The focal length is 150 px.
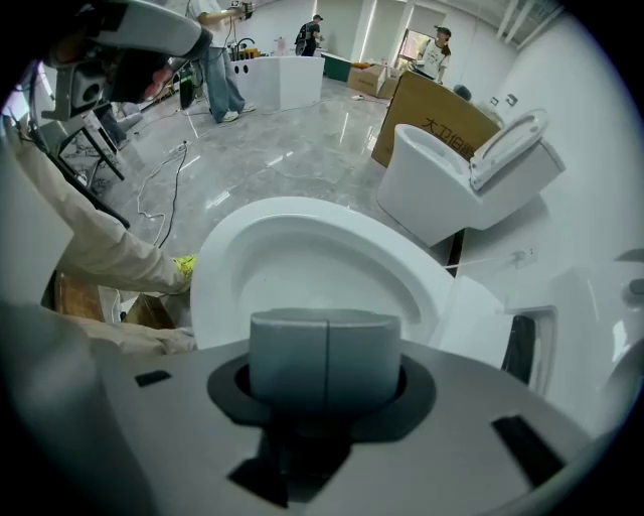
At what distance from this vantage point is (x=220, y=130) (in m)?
1.00

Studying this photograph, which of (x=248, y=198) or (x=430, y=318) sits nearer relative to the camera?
(x=430, y=318)

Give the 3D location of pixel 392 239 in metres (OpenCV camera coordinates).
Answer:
(0.122, -0.026, 0.243)

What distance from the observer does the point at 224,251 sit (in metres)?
0.21

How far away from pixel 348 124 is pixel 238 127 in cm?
104.6

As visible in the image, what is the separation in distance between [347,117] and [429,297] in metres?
1.92

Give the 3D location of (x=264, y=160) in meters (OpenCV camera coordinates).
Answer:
(-0.369, -0.606, 0.856)

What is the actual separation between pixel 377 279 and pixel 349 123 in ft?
5.51

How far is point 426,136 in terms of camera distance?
1.847 feet

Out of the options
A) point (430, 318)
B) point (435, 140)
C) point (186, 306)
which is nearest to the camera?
point (430, 318)

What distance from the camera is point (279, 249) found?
0.30 m

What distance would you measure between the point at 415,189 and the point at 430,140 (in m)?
0.34

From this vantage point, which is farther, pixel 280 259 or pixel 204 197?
pixel 204 197

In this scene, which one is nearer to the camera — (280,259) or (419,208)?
(280,259)

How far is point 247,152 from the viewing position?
881 millimetres

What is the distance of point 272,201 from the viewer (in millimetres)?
251

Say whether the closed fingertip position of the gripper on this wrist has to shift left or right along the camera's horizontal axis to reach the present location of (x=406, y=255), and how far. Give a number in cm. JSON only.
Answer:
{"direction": "right", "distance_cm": 14.8}

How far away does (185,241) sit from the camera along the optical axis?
604 mm

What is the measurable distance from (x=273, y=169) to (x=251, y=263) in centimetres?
78.6

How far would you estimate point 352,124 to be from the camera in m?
1.24

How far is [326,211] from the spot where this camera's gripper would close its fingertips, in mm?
194

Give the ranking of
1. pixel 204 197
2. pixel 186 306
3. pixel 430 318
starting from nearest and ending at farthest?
pixel 430 318, pixel 186 306, pixel 204 197

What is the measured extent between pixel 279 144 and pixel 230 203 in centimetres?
60.6

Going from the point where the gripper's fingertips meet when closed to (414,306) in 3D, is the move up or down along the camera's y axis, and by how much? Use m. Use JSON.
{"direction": "down", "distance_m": 0.049}

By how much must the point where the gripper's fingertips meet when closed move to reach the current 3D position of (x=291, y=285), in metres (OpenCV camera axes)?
(-0.060, 0.017, 0.224)

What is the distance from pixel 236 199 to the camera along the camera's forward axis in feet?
2.37

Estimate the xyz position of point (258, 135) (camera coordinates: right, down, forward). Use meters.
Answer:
(-0.506, -0.955, 0.983)
